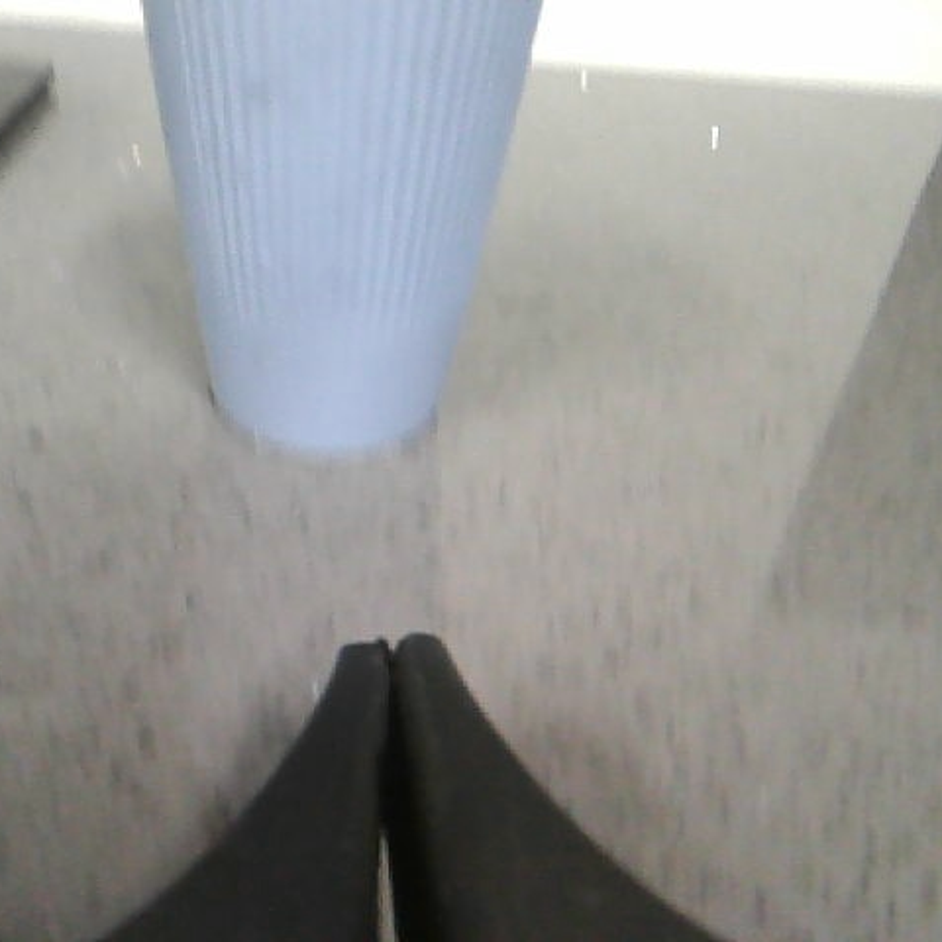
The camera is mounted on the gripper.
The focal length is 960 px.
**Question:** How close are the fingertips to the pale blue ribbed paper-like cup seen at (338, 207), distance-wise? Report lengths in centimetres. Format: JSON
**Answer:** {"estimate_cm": 9.9}

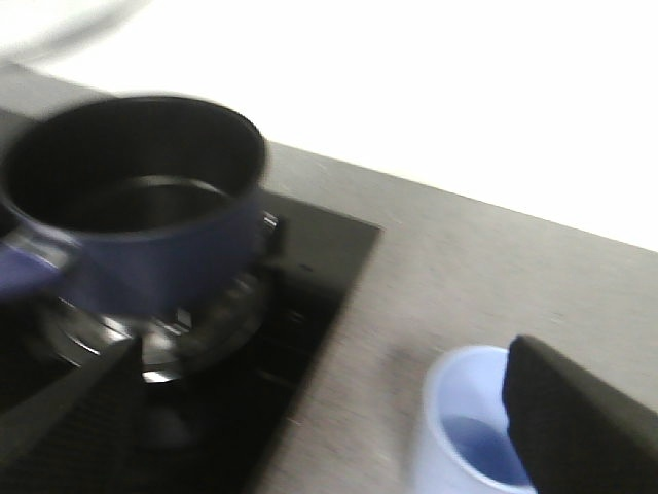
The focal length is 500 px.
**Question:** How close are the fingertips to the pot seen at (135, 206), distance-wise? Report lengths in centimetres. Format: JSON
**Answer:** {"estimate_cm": 32.9}

